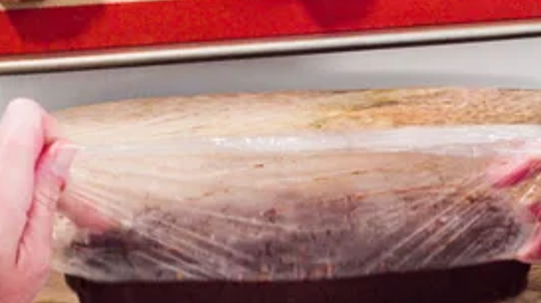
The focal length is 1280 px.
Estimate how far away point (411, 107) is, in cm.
70.6
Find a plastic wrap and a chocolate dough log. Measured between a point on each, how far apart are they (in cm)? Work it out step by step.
Plastic wrap: at (304, 202), depth ~ 64.1 cm
Chocolate dough log: at (308, 294), depth ~ 67.9 cm
Offset across the image ~ 5.1 cm
Depth offset = 67.9 - 64.1 = 3.8 cm
Total distance = sqrt(offset across the image**2 + depth offset**2) = sqrt(5.1**2 + 3.8**2) = 6.4 cm
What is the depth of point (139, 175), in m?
0.629
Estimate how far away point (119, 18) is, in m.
0.702
